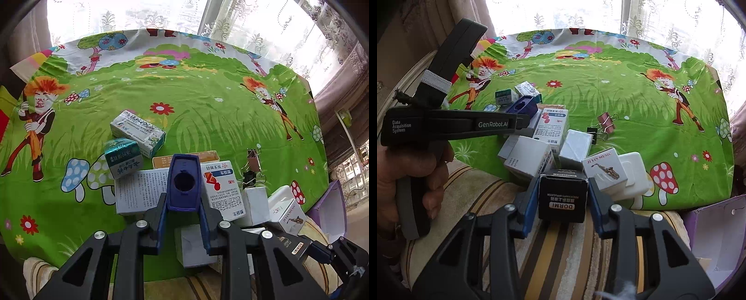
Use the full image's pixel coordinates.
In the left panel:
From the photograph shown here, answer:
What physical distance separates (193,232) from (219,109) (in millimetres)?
227

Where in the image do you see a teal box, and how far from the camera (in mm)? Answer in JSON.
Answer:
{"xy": [123, 160], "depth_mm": 114}

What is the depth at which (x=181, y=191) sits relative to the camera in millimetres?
109

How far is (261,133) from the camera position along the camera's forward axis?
10.11 inches

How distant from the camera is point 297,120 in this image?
330 mm

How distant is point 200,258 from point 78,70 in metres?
0.47

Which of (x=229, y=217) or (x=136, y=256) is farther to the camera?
(x=229, y=217)

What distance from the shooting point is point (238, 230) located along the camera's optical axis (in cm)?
7.1

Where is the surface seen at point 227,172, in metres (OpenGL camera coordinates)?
(0.051, -0.014, -0.154)

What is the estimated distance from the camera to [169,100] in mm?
245

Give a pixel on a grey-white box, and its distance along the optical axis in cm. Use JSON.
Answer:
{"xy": [136, 191], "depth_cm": 12.7}

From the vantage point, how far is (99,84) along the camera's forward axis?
9.43 inches

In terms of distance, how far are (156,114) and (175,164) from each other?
134 mm

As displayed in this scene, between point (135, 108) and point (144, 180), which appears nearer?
point (144, 180)

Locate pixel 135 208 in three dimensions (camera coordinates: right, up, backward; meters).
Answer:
(-0.042, -0.044, -0.121)

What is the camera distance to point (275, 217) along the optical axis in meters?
0.13

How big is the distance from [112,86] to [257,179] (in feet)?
1.06

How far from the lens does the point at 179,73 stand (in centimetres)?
30.0

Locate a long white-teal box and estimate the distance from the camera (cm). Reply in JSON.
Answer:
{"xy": [138, 132], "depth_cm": 17.1}

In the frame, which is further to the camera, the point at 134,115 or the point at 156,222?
the point at 134,115
